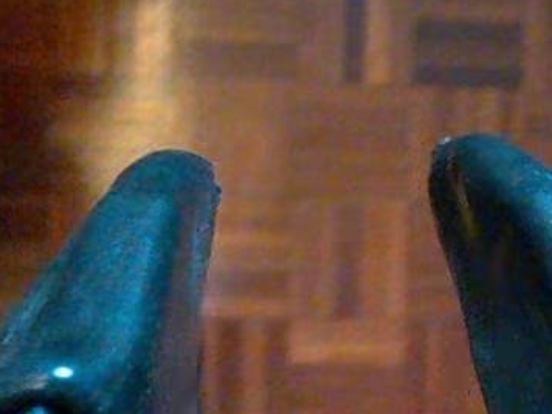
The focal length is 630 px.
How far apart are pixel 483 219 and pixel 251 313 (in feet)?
1.963

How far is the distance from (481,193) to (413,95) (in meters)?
0.613

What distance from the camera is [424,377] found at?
0.657 metres

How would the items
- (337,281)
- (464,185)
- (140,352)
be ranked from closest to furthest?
1. (140,352)
2. (464,185)
3. (337,281)

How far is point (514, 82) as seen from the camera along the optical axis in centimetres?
66.8

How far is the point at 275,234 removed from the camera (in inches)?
25.94

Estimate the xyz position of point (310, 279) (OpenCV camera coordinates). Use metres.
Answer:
(0.038, 0.078, 0.660)

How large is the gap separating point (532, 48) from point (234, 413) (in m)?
0.510

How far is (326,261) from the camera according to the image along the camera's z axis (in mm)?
659

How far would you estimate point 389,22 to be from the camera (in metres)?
0.660

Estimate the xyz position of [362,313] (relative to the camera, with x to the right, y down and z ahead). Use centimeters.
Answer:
(9.2, 11.4, 65.7)

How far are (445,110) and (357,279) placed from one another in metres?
0.206

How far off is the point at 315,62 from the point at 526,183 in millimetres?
607

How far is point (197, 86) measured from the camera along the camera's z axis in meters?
0.656

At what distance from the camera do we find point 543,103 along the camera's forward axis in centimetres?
67.3

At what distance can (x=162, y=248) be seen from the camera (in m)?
0.068

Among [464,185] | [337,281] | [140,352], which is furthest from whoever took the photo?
[337,281]

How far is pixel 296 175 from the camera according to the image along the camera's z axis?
0.658m

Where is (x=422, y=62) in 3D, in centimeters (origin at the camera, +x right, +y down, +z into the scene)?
(15.8, -15.4, 66.3)

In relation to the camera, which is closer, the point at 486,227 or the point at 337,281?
the point at 486,227

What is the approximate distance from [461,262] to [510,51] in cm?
65.1

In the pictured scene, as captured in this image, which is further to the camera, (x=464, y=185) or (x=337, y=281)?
(x=337, y=281)

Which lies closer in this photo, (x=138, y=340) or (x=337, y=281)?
(x=138, y=340)
